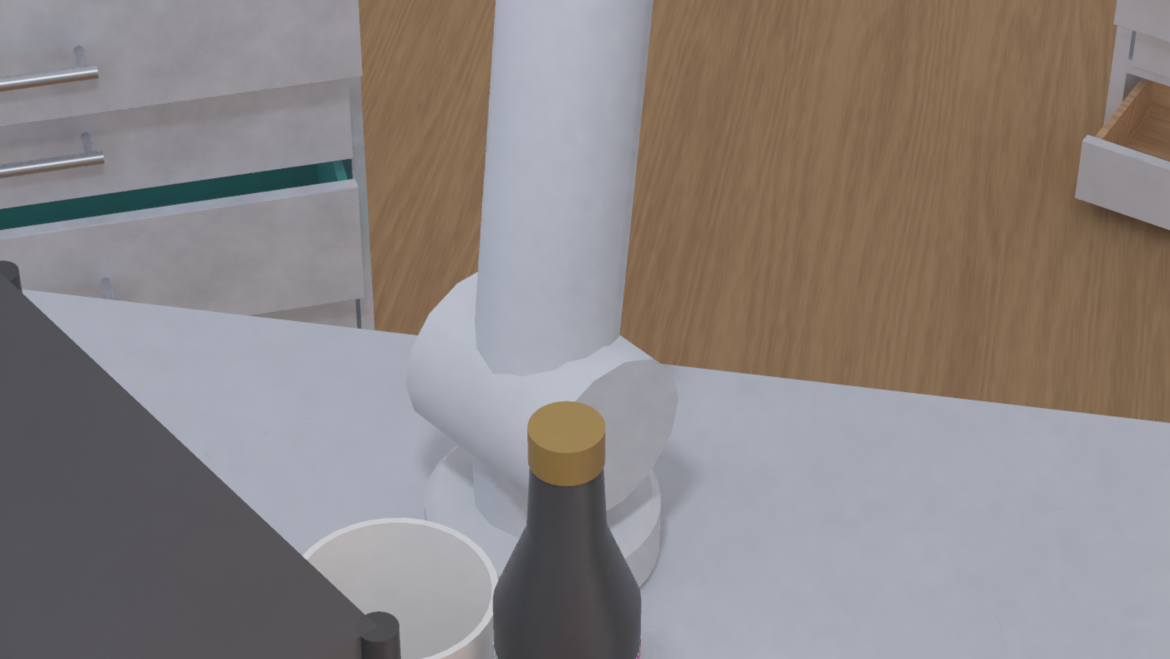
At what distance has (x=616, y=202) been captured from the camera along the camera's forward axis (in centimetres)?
127.4

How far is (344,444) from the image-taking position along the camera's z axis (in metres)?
1.48

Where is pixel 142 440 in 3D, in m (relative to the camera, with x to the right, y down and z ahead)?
(-0.151, 0.038, 1.015)

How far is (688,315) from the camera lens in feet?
9.39

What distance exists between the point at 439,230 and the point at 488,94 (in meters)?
0.24

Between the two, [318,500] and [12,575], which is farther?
[318,500]

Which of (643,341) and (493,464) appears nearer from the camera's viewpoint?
(493,464)

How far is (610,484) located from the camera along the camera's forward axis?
1351 millimetres

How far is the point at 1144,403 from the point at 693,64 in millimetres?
683

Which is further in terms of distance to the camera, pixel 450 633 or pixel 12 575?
pixel 450 633

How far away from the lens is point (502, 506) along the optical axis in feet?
4.49

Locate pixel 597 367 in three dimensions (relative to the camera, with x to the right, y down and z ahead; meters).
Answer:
(0.005, 0.017, 1.309)

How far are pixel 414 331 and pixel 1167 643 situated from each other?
1.54 metres

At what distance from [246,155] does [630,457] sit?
1.06 meters

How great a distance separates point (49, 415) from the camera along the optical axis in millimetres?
1025

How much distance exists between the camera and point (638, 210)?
9.813 feet

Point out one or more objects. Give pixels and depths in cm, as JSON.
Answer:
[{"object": "bottle", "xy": [567, 552], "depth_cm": 115.9}]

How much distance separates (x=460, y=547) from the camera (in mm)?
1269
